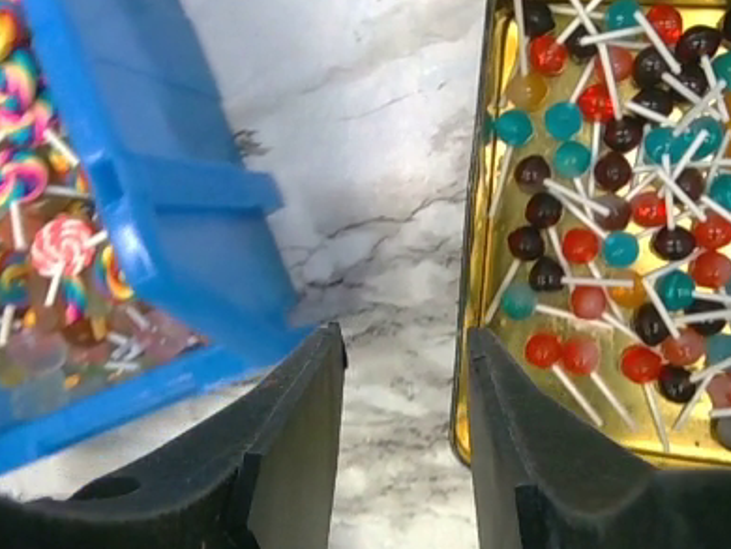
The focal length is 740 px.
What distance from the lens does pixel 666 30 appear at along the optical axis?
248 mm

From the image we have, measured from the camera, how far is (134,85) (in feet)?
0.826

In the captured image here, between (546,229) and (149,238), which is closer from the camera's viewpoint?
(149,238)

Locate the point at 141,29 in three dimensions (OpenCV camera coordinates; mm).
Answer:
(-82, -90, 274)

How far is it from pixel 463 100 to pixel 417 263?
6.8cm

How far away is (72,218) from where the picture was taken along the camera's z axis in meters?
0.301

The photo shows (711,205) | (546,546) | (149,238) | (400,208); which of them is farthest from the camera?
(400,208)

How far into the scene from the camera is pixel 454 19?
288 mm

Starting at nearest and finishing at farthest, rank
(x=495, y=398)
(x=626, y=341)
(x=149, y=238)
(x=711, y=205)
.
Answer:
(x=495, y=398) → (x=149, y=238) → (x=711, y=205) → (x=626, y=341)

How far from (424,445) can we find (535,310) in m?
0.075

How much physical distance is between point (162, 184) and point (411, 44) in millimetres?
124

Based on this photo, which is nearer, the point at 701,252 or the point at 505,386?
the point at 505,386

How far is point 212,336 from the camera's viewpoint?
239mm

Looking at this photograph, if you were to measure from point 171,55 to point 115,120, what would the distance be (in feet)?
0.274

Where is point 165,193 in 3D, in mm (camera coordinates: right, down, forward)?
(-60, -24, 227)

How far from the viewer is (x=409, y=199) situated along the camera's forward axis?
29.9 cm

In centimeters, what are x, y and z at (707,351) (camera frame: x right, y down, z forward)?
(12.2, 2.8, 25.4)

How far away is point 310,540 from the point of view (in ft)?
0.372

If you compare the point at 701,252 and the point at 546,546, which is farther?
the point at 701,252

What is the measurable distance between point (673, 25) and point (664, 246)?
0.257 ft

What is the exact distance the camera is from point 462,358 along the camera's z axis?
0.292 m

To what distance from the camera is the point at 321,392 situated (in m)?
0.123

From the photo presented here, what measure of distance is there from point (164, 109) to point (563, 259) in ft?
0.508
